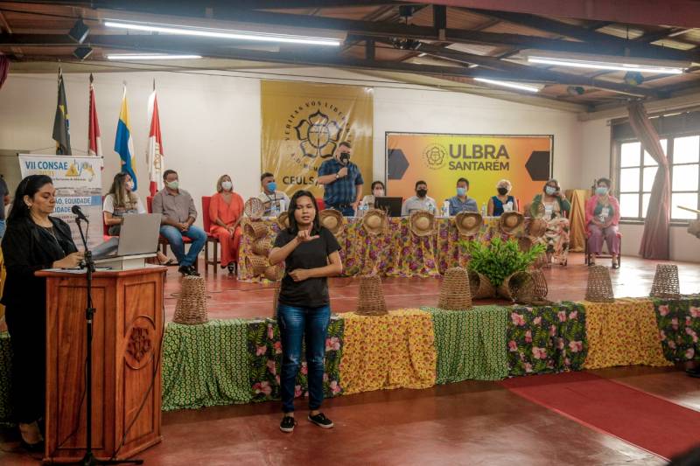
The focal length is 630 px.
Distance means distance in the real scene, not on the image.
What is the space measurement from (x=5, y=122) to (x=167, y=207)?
3.97m

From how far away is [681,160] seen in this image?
11281 millimetres

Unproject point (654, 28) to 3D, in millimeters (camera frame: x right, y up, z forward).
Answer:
(4138, 2786, 8578)

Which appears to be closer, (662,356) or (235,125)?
(662,356)

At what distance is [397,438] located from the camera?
3.35 meters

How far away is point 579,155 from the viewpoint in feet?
44.1

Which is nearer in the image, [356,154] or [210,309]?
[210,309]

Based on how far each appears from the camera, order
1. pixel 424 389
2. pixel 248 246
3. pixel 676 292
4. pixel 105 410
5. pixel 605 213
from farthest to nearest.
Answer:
pixel 605 213, pixel 248 246, pixel 676 292, pixel 424 389, pixel 105 410

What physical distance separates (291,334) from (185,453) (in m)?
0.78

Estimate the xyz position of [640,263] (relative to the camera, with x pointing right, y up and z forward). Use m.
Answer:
(4.62, -0.49, 10.05)

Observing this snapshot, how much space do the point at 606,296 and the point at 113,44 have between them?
21.6 ft

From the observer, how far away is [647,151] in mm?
11562

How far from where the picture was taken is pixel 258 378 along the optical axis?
394 centimetres

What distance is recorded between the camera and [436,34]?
24.9 ft

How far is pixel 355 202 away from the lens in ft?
25.8

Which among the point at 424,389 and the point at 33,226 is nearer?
the point at 33,226

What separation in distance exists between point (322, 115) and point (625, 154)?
618 cm

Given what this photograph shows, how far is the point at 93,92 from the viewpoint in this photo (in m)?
9.27

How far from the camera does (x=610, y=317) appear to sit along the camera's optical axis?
489cm

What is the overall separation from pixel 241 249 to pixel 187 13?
252cm

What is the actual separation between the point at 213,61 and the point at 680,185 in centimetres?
849

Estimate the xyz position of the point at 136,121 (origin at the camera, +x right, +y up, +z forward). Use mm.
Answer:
(-3444, 1803, 10148)

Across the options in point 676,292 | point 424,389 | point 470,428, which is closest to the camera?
point 470,428
